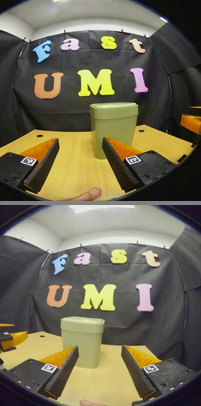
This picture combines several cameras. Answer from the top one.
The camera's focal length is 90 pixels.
Report the depth value at the closed bin at column 113, row 128.
A: 47.9 cm B: 30.1 cm
B
What's the distance from my viewpoint to the point at column 99, row 94?
A: 80.2 cm B: 133.1 cm C: 48.3 cm D: 29.1 cm
A
Guess how far the point at column 5, row 115 is from the lens.
A: 42.7 cm B: 286.5 cm C: 80.6 cm D: 151.9 cm
A
Of the point at column 102, row 124 and the point at column 18, row 102, which sits deeper in the scene?
A: the point at column 18, row 102 B: the point at column 102, row 124
A
What distance separates the point at column 68, row 131 from the camera?
A: 11.4 cm B: 72.6 cm C: 21.1 cm D: 39.1 cm
B
